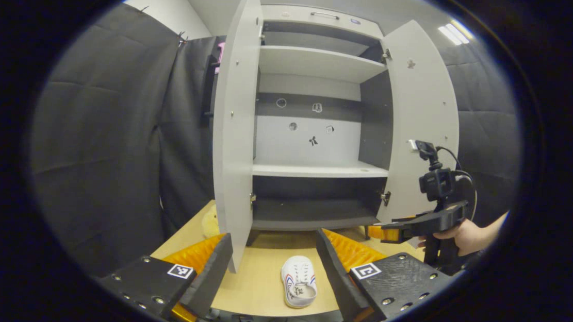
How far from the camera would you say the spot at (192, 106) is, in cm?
Maybe 72.2 centimetres.
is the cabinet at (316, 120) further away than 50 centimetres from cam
yes
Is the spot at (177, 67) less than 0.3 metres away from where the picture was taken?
no
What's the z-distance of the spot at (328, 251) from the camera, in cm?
11.0 centimetres.
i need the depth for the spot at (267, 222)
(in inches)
Estimated at 20.4 inches.
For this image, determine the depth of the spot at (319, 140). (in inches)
28.7 inches from the camera.
